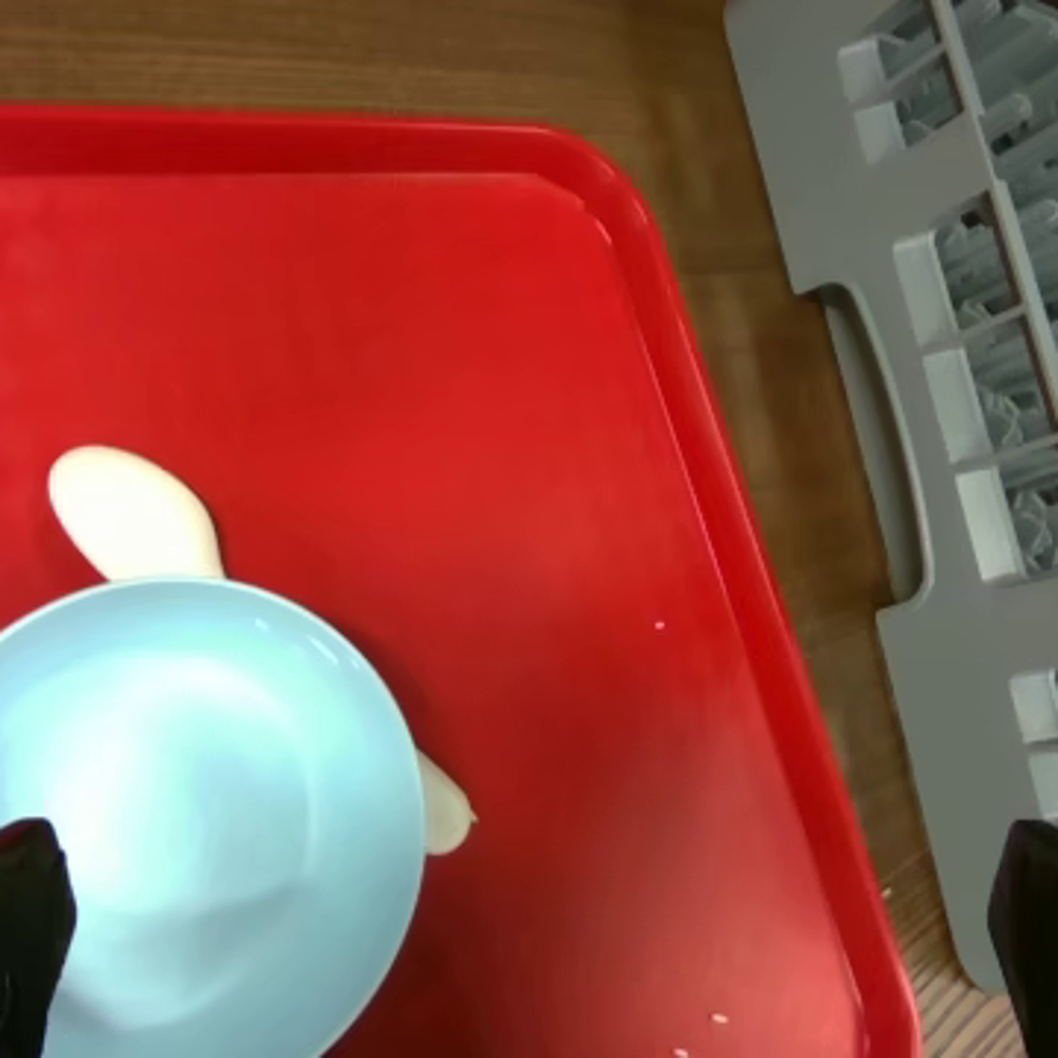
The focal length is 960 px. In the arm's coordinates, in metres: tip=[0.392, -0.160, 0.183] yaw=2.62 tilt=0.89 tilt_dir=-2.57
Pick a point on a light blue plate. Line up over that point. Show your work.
Light blue plate: pixel (168, 715)
Spot straight below the gripper: (179, 841)
Offset right in the image ≈ -0.008 m
Offset up in the image ≈ 0.031 m
Image right, in the arm's axes = (cos(yaw), sin(yaw)) = (cos(2.62), sin(2.62)) = (-0.867, 0.498)
Image up, in the arm's axes = (-sin(yaw), cos(yaw)) = (-0.498, -0.867)
Move = offset right × image right + offset up × image up = -0.008 × (-0.867, 0.498) + 0.031 × (-0.498, -0.867) = (-0.009, -0.031) m
Goal = tip + move = (0.392, -0.160) + (-0.009, -0.031) = (0.383, -0.191) m
Length of the move = √((-0.009)² + (-0.031)²) = 0.032 m
Already lined up (within 0.02 m)? 0.032 ≥ 0.02, so no
